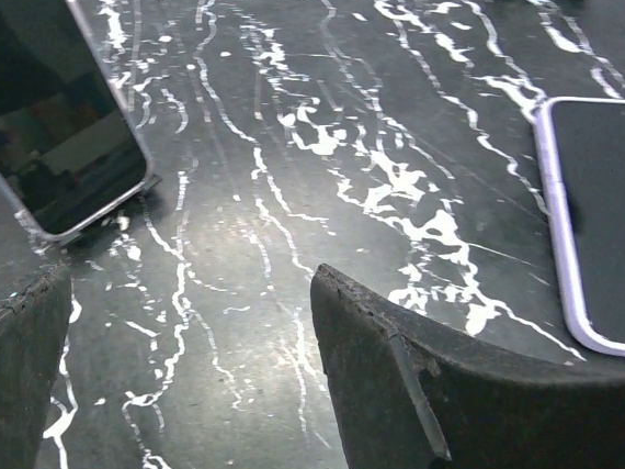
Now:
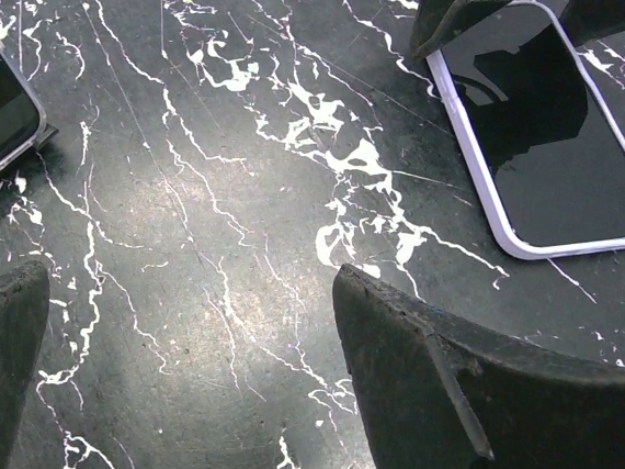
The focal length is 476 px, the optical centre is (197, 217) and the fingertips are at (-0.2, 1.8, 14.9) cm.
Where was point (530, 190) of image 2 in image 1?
[617, 287]
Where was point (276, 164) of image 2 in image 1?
[355, 226]
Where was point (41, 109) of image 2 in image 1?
[148, 159]
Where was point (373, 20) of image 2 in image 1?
[458, 96]
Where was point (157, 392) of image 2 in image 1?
[230, 426]
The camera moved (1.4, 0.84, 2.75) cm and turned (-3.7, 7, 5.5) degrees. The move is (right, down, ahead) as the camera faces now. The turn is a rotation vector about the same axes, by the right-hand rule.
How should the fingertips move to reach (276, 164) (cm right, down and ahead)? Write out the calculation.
In image 1: (355, 226)
Lens distortion: small
With the camera's turn undone = (355, 226) rotated by (3.7, -7, -5.5) degrees = (292, 183)
Disparity in y = 183 - 164 = 19 px
Pixels from centre = 183 - 217 = -34 px
Depth = (focal length * move down - pixels from centre * move ahead) / disparity = (476 * 0.84 - (-34) * 2.75) / 19 = (399.84 - (-93.5)) / 19 = 493.34 / 19 = 26.0 cm
Right of the camera = (x - centre x) * depth / focal length = (276 - 197) * 26.0 / 476 = 4.3 cm
Down from the camera = (y - centre y) * depth / focal length = (164 - 217) * 26.0 / 476 = -2.9 cm
Offset = (right, down, depth) - fingertips = (4.3, -2.9, 26.0) - (-0.2, 1.8, 14.9) = (4.5, -4.7, 11.1) cm
Would closing now pinch that exact spot? no
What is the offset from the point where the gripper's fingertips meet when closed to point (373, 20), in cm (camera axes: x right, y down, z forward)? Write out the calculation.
In image 1: (458, 96)
Lens distortion: small
With the camera's turn undone = (458, 96) rotated by (3.7, -7, -5.5) degrees = (378, 49)
Disparity in y = 49 - 20 = 29 px
Pixels from centre = 49 - 217 = -168 px
Depth = (focal length * move down - pixels from centre * move ahead) / disparity = (476 * 0.84 - (-168) * 2.75) / 29 = (399.84 - (-462)) / 29 = 861.84 / 29 = 29.7 cm
Right of the camera ~ 11.1 cm
Down from the camera ~ -12.4 cm
Offset = (right, down, depth) - fingertips = (11.1, -12.4, 29.7) - (-0.2, 1.8, 14.9) = (11.3, -14.2, 14.8) cm
Would closing now pinch that exact spot? no
